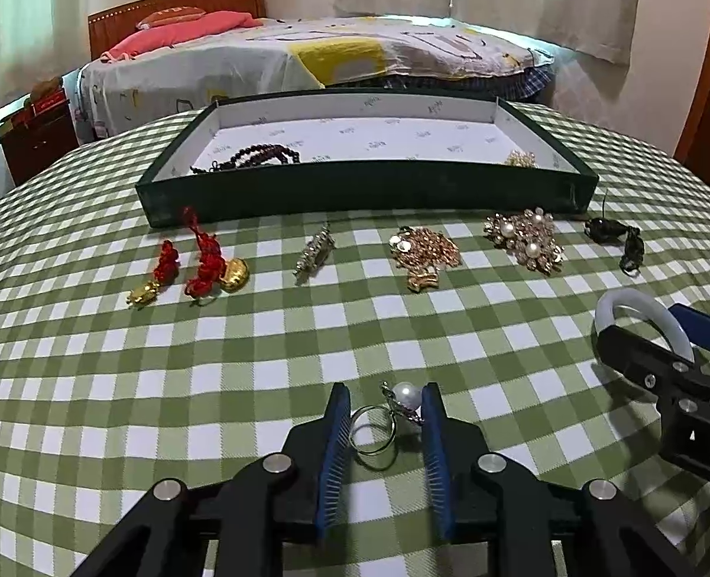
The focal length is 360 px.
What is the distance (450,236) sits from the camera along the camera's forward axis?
8.51 inches

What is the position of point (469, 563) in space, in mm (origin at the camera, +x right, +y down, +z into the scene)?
(35, 89, 90)

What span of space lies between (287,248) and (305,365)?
8.3cm

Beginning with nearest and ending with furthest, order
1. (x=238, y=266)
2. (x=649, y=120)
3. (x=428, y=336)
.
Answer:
(x=428, y=336) → (x=238, y=266) → (x=649, y=120)

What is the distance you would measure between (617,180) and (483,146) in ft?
0.519

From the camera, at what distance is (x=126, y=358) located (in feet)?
0.496

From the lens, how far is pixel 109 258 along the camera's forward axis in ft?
0.685

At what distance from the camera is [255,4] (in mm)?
2108

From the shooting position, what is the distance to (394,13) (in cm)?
157.3

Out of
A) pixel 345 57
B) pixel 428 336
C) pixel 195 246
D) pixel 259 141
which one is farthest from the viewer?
pixel 345 57

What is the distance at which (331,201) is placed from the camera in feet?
0.756

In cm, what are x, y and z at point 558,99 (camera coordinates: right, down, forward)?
(95.5, -93.5, 138.5)

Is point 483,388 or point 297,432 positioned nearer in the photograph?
point 297,432

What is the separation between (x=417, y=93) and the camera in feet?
1.208

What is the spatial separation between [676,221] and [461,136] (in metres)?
0.247

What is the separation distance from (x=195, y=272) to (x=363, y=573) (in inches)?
6.78

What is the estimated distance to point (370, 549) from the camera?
96 millimetres

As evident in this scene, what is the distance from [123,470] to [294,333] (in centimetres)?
9.9

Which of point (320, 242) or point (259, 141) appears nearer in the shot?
point (320, 242)

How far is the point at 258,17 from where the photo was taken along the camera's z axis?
86.66 inches

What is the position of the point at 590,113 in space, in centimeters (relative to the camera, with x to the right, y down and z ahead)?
(108.9, -85.3, 132.0)

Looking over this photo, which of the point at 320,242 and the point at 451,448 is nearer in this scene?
the point at 451,448

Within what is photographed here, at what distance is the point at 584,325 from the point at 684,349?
67 mm
